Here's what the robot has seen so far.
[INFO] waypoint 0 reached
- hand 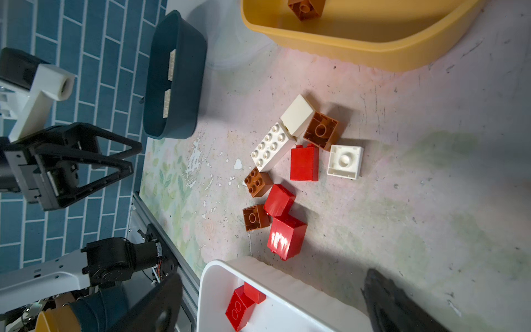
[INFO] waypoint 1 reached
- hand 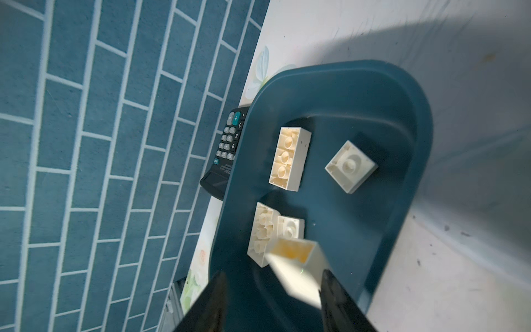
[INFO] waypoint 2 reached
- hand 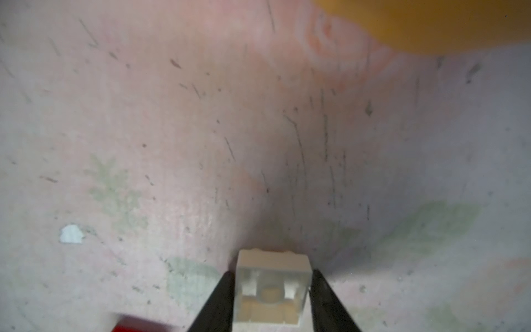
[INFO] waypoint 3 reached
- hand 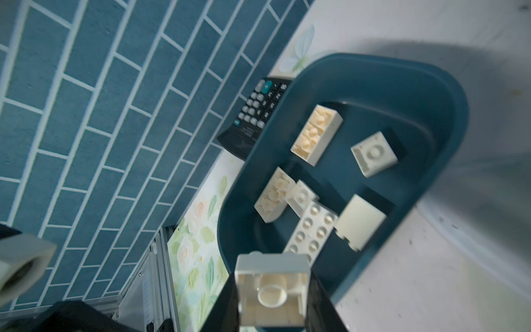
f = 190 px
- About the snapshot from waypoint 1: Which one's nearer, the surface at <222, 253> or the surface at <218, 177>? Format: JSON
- {"value": "surface at <222, 253>"}
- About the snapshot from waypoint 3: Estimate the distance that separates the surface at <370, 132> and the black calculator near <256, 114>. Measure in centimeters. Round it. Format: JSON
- {"value_cm": 18}
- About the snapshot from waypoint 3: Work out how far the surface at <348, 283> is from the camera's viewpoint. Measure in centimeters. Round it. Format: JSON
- {"value_cm": 13}
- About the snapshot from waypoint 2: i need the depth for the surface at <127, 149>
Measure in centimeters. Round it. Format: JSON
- {"value_cm": 8}
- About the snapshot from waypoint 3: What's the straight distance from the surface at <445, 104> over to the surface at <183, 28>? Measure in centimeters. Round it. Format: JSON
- {"value_cm": 35}
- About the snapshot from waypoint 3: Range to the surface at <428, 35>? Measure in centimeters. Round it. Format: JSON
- {"value_cm": 20}
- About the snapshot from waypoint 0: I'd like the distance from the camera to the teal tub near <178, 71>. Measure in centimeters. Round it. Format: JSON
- {"value_cm": 37}
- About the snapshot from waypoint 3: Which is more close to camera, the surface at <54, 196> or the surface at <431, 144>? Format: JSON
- {"value": "surface at <431, 144>"}
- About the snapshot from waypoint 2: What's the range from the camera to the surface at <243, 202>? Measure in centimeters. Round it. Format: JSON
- {"value_cm": 8}
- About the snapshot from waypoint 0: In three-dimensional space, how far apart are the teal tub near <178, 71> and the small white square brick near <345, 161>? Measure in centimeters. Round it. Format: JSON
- {"value_cm": 35}
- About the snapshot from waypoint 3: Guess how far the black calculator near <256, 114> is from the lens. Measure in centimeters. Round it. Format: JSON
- {"value_cm": 31}
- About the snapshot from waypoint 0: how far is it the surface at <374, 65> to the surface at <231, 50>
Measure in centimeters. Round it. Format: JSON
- {"value_cm": 28}
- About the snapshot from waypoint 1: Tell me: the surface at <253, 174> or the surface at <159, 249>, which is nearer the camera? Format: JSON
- {"value": "surface at <253, 174>"}
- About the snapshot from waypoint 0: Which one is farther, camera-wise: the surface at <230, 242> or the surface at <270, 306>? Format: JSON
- {"value": "surface at <230, 242>"}
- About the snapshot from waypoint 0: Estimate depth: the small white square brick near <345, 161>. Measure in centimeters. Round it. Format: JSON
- {"value_cm": 21}
